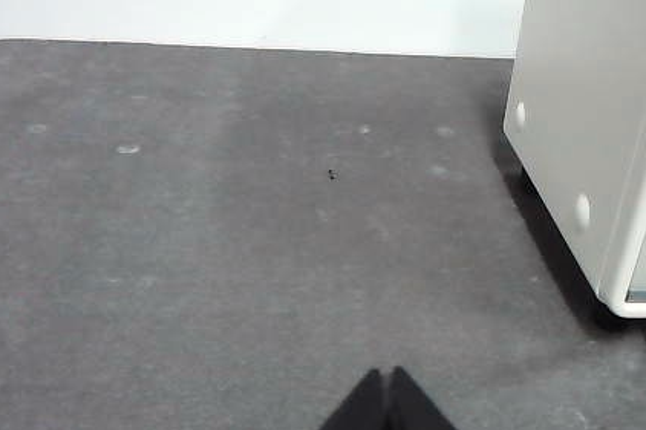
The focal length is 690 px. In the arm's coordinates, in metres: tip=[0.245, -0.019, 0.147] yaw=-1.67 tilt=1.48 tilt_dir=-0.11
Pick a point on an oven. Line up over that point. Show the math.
Oven: at (623, 81)
Where the gripper would land: below the picture
Error right in the picture ≈ 0.102 m
Error up in the picture ≈ 0.199 m
Picture right, in the arm's axes = (cos(yaw), sin(yaw)) = (cos(-1.67), sin(-1.67)) = (-0.099, -0.995)
Picture up, in the arm's axes = (-sin(yaw), cos(yaw)) = (0.995, -0.099)
Move = error right × picture right + error up × picture up = 0.102 × (-0.099, -0.995) + 0.199 × (0.995, -0.099) = (0.188, -0.121) m
Target = tip + move = (0.245, -0.019) + (0.188, -0.121) = (0.433, -0.140) m
Distance to move = √(0.188² + (-0.121)²) = 0.224 m
Lined up before moving (within 0.02 m)? 0.224 ≥ 0.02, so no
